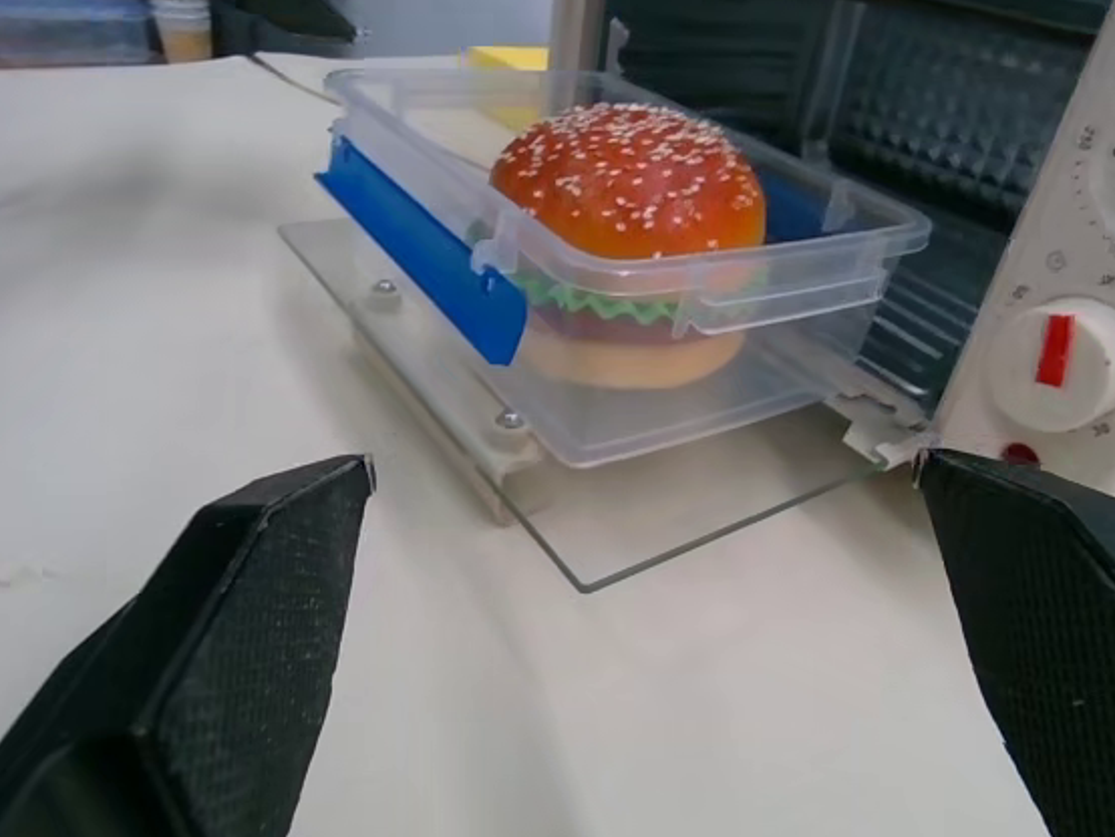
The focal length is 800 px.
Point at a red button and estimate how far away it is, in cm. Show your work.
Location: (1057, 341)
Opposite edges: (1049, 386), (1062, 314)
Size in pixels = √((1062 − 1049)² + (386 − 314)²) = 73 px
Real size ≈ 2.1 cm
Distance from the camera = focal length × real size ÷ size in pixels = 800 × 2.1 ÷ 73 = 23.0 cm
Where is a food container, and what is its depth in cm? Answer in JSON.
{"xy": [475, 262], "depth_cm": 22.3}
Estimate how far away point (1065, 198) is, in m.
0.228
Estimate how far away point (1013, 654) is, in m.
0.079
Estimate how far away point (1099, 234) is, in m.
0.222
